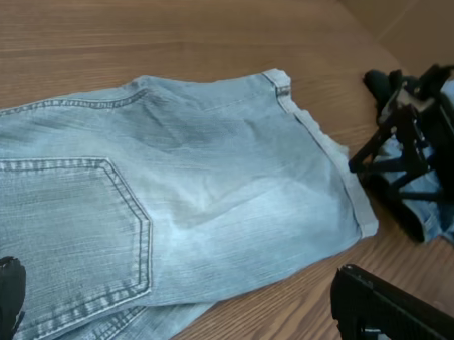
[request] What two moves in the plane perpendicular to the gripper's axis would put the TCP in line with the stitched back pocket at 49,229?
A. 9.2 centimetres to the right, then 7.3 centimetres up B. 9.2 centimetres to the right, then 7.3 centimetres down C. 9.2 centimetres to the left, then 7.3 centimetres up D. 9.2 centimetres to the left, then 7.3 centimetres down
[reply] D
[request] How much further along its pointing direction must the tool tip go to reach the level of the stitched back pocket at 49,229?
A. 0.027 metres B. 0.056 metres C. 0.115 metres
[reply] C
